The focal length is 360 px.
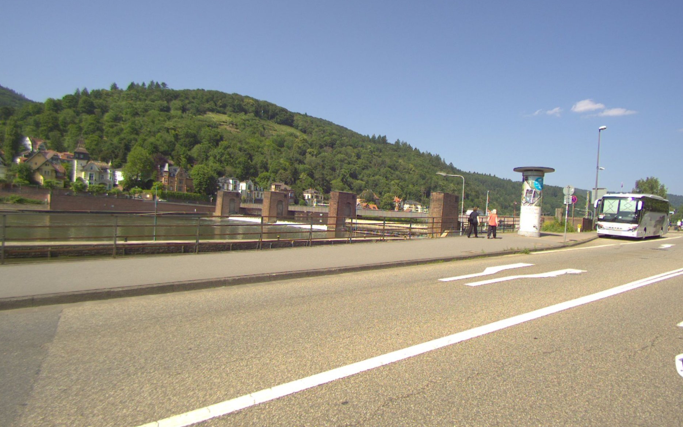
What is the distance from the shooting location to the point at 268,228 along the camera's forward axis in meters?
11.8

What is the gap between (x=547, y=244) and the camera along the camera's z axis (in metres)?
17.4

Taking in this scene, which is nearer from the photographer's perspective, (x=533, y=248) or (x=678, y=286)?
(x=678, y=286)

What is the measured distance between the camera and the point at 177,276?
7.18m

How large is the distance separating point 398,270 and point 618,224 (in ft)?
85.8

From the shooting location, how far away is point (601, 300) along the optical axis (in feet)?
21.0

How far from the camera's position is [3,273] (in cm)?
658

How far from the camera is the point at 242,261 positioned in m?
9.04

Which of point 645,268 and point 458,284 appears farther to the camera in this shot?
point 645,268

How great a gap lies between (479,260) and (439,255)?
1.29m

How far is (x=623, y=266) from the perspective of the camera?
425 inches

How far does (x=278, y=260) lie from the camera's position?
31.2ft

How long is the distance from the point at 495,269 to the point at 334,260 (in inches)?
177

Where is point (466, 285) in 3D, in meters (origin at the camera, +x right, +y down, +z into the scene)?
(2.68, 1.48, 7.69)

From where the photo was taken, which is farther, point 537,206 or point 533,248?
point 537,206

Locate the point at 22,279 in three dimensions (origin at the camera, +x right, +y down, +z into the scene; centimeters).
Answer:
(-557, 111, 633)

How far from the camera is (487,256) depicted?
1285 centimetres

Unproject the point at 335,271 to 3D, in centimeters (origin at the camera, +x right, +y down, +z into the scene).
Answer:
(-14, 141, 901)

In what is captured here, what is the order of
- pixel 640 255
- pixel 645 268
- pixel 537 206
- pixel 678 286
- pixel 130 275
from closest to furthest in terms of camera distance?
pixel 130 275, pixel 678 286, pixel 645 268, pixel 640 255, pixel 537 206

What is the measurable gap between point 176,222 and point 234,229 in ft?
5.54

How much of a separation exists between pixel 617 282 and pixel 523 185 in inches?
648

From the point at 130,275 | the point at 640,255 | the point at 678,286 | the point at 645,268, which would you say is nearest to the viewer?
the point at 130,275

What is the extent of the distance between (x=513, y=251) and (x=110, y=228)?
1400 cm
